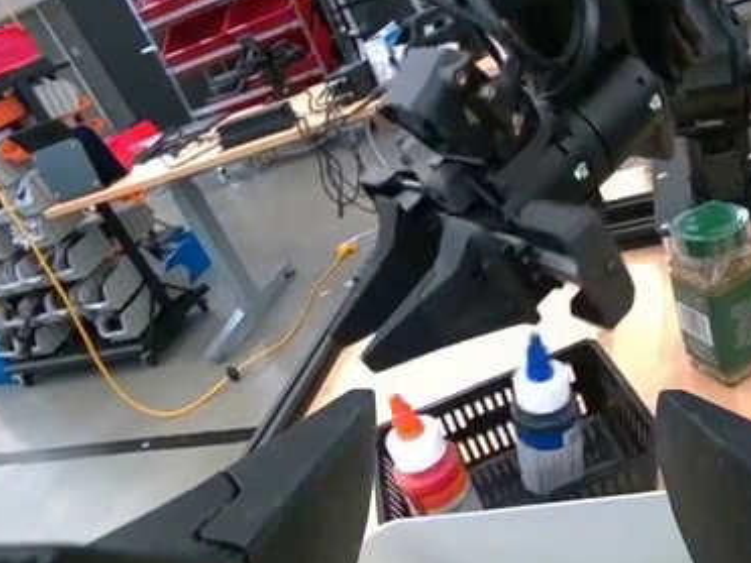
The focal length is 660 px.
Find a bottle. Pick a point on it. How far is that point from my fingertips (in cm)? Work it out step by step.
Where the fingertips would meet: at (522, 424), depth ≈ 11.0 cm
Bottle: at (431, 477), depth ≈ 32.3 cm
Ahead = object depth − fingertip depth = 32.3 − 11.0 = 21.3 cm
Right of the fingertips ≈ -2.5 cm
Down from the fingertips ≈ 6.3 cm
Straight-line distance = √(ahead² + right² + down²) = √(21.3² + (-2.5)² + 6.3²) = 22.4 cm
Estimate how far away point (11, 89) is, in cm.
232.2
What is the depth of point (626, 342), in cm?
48.7
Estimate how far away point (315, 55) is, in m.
3.81
